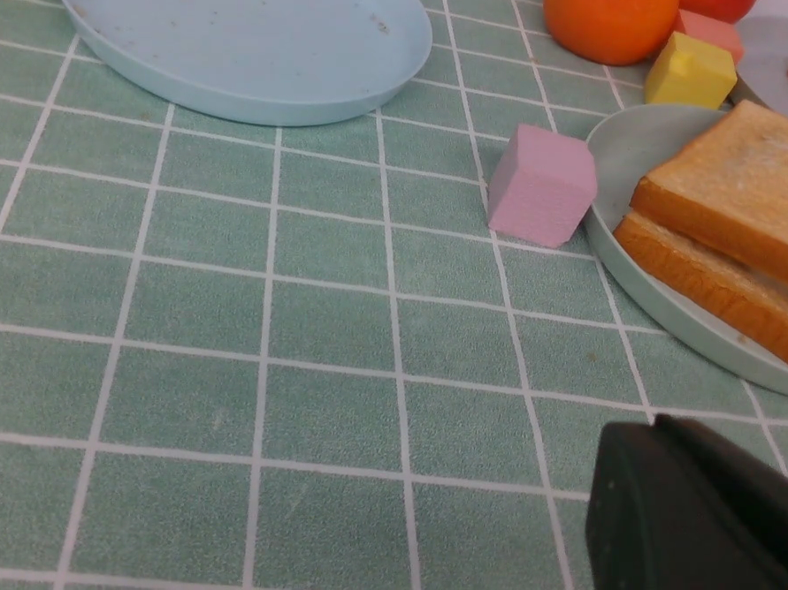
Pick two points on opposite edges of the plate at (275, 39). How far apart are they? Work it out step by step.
True span ≈ 18.7 cm
Opposite edges: (82, 40), (431, 40)
Span in the image = 431 - 82 = 349 px
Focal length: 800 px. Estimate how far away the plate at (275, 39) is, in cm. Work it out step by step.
Depth = focal length * true span / span in the image = 800 * 18.7 / 349 = 42.9 cm
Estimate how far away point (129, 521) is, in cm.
22.8
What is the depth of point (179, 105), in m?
0.38
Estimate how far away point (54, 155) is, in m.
0.33
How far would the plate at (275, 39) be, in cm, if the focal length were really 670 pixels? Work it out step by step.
Depth = focal length * true span / span in the image = 670 * 18.7 / 349 = 35.9 cm
